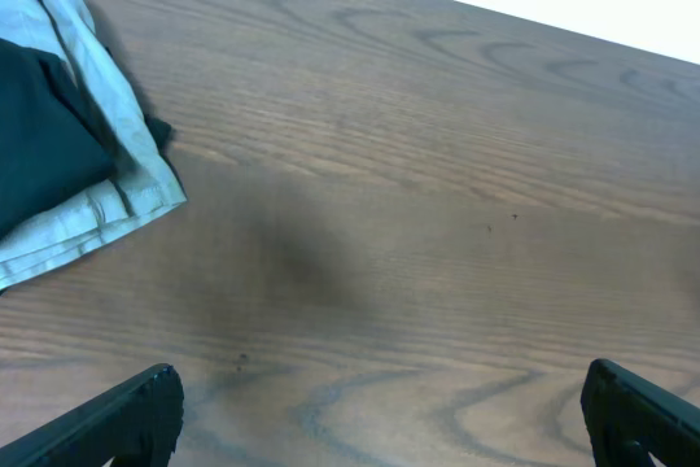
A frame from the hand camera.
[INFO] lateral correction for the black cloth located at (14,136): 208mm left
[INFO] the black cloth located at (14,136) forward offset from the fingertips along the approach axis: 170mm
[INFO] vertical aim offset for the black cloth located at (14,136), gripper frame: 17mm up
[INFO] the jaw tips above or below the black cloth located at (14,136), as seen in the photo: below
